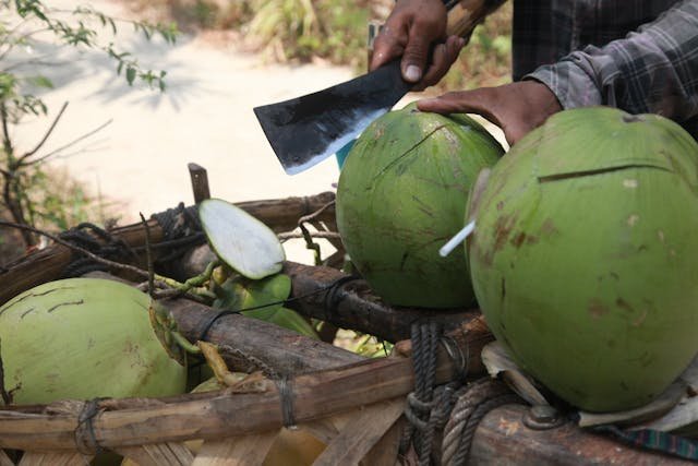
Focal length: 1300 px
| depth reading for the dark blade edge at column 328, row 117 | 1.4 m |
| the surface at column 253, row 354 depth value | 1.3 m |
| measured distance the dark blade edge at column 328, row 117 to the cut coconut with white flesh at column 241, row 239 | 0.2 m |
| the cut coconut with white flesh at column 241, row 239 camera depth | 1.5 m |
| lens-to-surface at column 519, row 23 distance | 1.8 m |
| shallower of the large green coconut at column 412, row 204 and the surface at column 598, row 339 | the surface at column 598, row 339 |
| measured depth of the surface at column 456, row 177 | 1.3 m |
